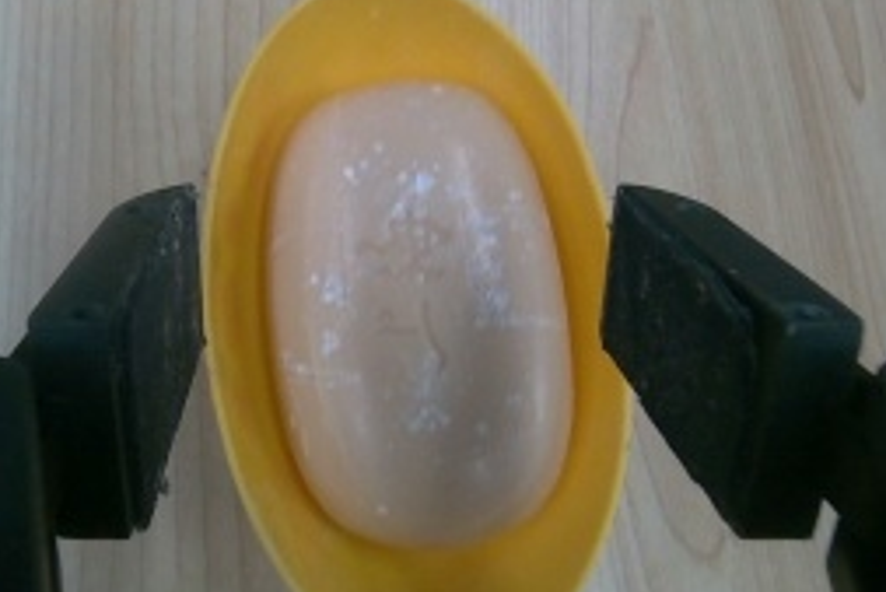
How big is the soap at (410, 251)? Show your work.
Real span ≈ 8.6 cm
Edges: (394, 87), (439, 543)
Apparent span = √((439 − 394)² + (543 − 87)²) = 458 px
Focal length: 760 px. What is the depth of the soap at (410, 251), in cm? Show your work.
Depth = focal length × real span ÷ apparent span = 760 × 8.6 ÷ 458 = 14.3 cm
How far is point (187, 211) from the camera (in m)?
0.095
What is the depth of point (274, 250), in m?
0.146
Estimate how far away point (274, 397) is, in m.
0.143
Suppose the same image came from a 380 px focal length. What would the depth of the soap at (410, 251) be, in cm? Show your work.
Depth = focal length × real span ÷ apparent span = 380 × 8.6 ÷ 458 = 7.1 cm
